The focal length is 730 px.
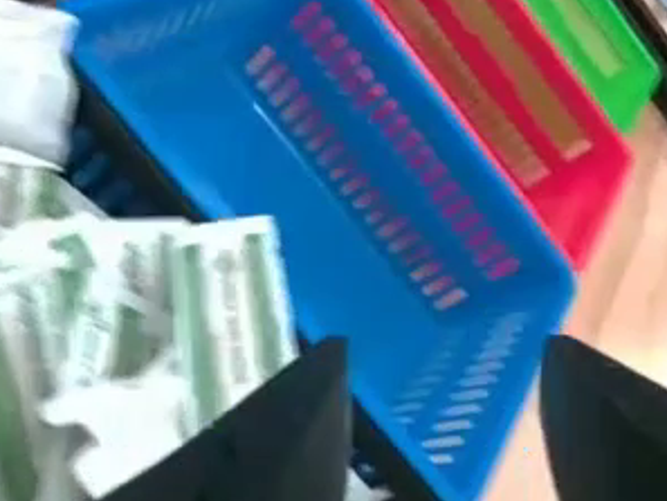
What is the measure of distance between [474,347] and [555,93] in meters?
0.151

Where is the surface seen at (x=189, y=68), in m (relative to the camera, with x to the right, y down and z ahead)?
(-0.047, -0.061, 0.246)

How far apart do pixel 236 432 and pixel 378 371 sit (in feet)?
0.586

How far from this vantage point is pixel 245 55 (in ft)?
0.860

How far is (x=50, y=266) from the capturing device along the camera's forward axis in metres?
0.133

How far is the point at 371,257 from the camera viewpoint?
274mm

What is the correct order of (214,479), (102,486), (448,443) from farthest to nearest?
(448,443) > (102,486) > (214,479)

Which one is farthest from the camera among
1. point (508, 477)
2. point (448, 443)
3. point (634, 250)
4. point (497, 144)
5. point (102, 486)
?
point (634, 250)

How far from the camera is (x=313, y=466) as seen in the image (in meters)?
0.075

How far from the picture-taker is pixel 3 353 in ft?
0.404

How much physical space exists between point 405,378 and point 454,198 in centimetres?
6.5

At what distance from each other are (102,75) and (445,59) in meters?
0.222

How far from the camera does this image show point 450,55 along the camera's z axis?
1.141ft

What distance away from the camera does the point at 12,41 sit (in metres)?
0.147

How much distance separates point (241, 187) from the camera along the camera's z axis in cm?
24.9

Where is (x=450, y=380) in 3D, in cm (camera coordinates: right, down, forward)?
(3.8, 4.2, 23.2)

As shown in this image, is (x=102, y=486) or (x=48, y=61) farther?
(x=48, y=61)

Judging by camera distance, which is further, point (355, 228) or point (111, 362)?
point (355, 228)

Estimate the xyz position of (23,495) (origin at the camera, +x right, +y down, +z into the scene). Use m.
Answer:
(-0.048, 0.038, 0.116)

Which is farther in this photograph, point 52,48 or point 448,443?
point 448,443

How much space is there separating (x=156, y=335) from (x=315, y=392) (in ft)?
0.205

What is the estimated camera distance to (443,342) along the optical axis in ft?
0.860

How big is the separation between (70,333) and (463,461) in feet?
0.350
